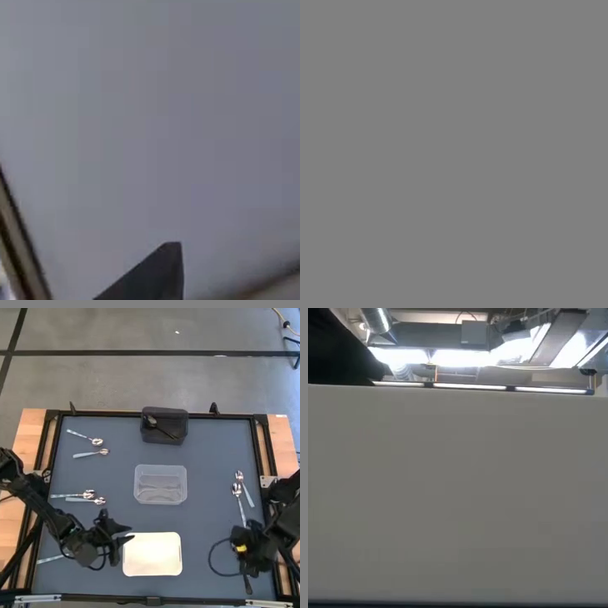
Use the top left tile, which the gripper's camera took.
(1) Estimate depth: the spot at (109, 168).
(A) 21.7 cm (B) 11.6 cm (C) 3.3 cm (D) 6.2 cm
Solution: A
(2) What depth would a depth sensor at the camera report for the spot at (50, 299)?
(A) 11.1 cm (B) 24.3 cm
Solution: B
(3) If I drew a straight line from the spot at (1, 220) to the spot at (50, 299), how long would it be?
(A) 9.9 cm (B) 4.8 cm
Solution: B
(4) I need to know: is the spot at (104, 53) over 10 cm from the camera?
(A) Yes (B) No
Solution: A
